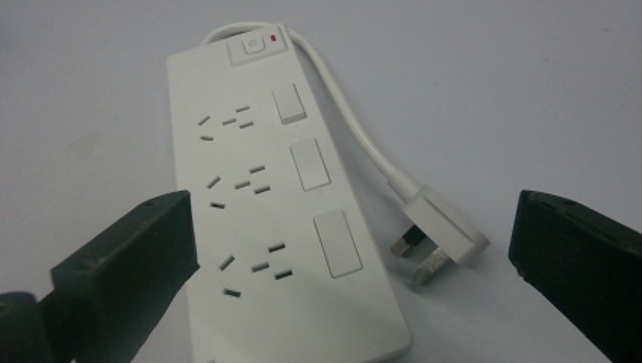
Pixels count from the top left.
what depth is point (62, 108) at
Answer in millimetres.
~246 mm

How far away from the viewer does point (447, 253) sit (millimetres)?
~136 mm

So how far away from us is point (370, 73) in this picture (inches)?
~9.0 in

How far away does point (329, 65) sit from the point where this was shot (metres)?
~0.237 m

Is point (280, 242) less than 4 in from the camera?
no

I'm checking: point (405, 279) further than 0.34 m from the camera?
no

